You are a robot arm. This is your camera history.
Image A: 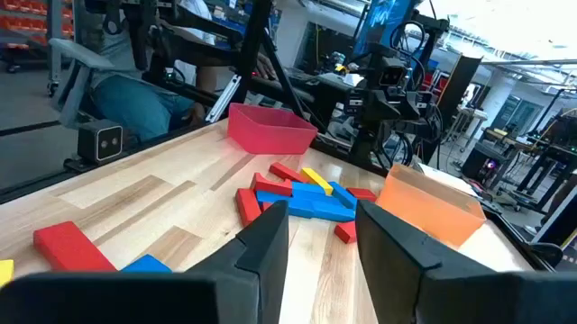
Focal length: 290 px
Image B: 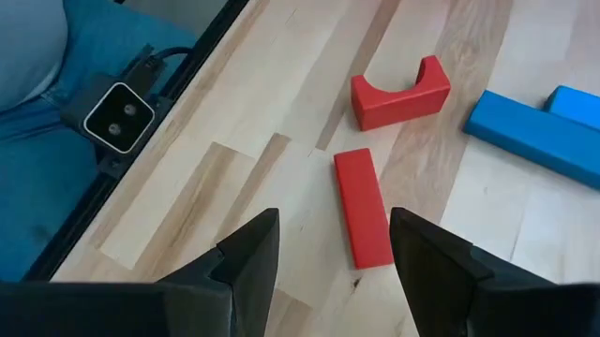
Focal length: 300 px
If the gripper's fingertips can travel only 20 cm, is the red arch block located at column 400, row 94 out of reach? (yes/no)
No
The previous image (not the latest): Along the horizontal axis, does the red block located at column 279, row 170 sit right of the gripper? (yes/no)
No
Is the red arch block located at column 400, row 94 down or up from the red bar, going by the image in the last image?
Up
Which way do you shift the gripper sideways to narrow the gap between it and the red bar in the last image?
Right
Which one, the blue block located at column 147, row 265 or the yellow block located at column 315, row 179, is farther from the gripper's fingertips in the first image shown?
The yellow block
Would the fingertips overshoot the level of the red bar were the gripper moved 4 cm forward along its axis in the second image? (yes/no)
No
